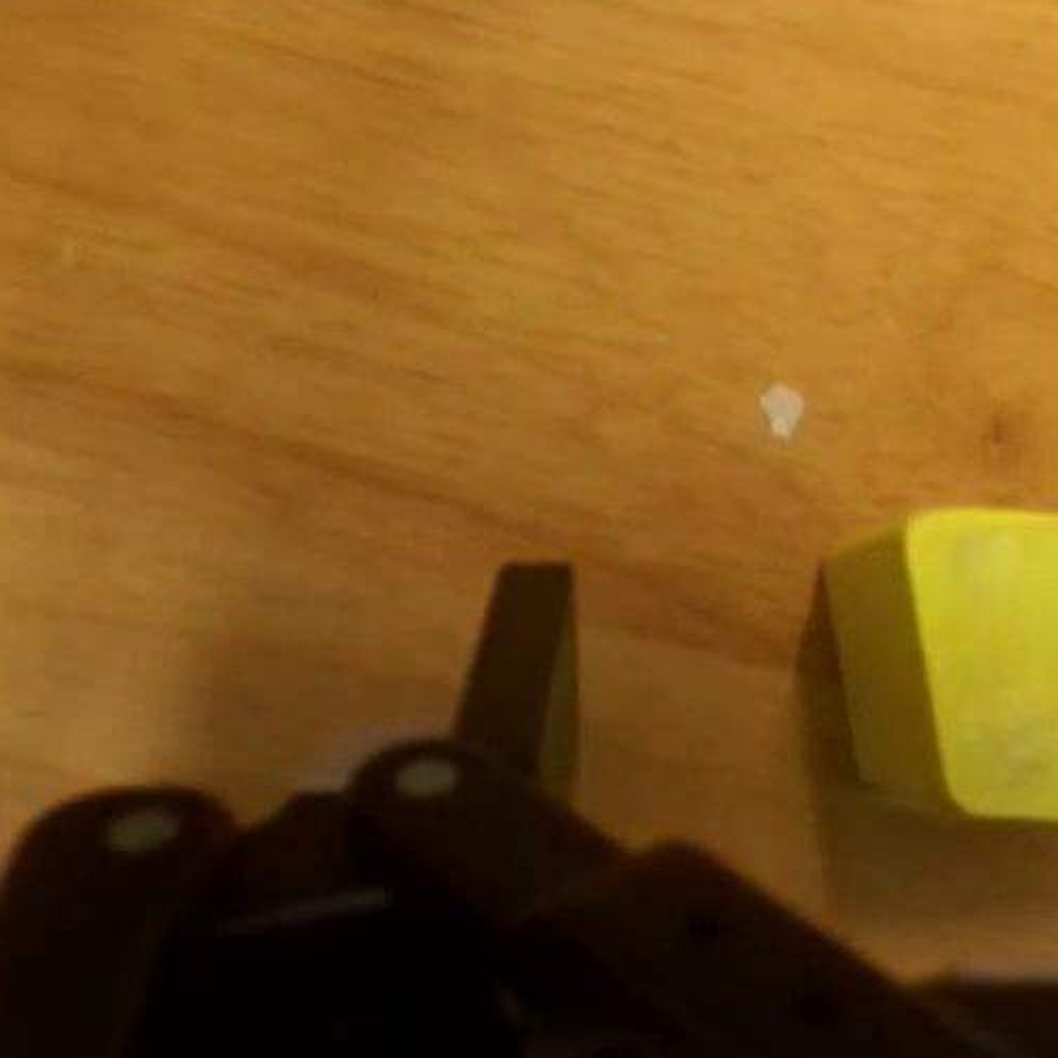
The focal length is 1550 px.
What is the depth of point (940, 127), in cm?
20.1
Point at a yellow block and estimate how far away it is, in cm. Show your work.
Pixel: (1025, 632)
Edges: (1029, 818), (1038, 514)
Apparent size = sqrt((1038 - 1029)**2 + (818 - 514)**2) = 304 px
Actual size ~ 3.2 cm
Depth = focal length * actual size / apparent size = 1550 * 3.2 / 304 = 16.3 cm
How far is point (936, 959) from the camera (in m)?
0.183
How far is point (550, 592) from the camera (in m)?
0.145
